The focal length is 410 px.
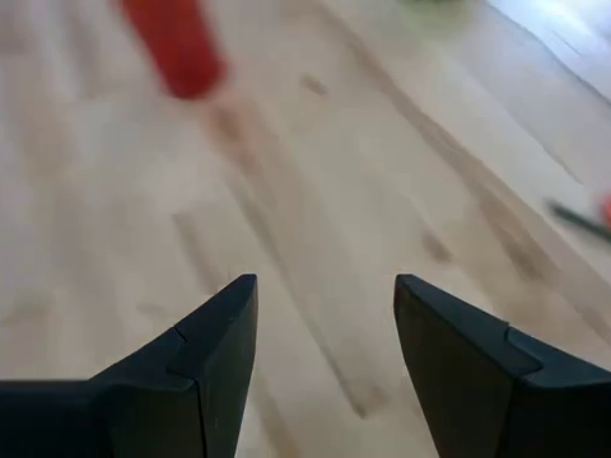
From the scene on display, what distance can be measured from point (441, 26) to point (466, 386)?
0.294m

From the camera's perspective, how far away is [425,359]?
0.087 m

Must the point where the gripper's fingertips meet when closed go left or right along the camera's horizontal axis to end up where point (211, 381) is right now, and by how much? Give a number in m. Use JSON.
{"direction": "left", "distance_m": 0.023}

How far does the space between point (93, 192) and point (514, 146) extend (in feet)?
0.896

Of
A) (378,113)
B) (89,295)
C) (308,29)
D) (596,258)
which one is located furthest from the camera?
(308,29)

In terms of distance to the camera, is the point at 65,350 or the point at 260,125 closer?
the point at 65,350

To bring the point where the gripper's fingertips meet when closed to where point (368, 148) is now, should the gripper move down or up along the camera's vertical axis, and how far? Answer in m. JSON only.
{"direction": "up", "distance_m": 0.069}

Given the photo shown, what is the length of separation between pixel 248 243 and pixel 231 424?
0.172 meters

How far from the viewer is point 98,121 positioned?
298 mm

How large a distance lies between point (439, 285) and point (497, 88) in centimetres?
14.2

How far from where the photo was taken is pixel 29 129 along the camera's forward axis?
30.2cm

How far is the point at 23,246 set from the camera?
0.861 ft

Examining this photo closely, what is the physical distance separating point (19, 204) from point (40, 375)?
4.75 inches

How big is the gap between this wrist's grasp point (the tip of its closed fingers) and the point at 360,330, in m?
0.118

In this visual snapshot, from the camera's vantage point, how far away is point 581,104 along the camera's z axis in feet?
0.848

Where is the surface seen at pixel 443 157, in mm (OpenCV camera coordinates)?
(85, -44, 255)

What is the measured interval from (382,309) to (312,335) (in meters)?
0.040

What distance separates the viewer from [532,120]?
0.258 meters

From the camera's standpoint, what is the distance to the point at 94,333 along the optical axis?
23.4 cm

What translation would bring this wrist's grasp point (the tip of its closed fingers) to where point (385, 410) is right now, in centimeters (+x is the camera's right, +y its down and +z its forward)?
(3.1, 7.2, 9.3)

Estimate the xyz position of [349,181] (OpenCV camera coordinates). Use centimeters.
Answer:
(2.7, -3.0, 25.5)

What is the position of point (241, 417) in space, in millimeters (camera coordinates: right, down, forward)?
(-14, 40, 87)

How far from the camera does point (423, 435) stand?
0.646ft

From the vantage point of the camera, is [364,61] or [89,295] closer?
[89,295]

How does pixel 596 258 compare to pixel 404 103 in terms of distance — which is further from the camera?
pixel 404 103

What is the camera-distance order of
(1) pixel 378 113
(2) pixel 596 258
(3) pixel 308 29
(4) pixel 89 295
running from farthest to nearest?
(3) pixel 308 29 → (1) pixel 378 113 → (4) pixel 89 295 → (2) pixel 596 258

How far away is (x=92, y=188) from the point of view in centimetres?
27.5
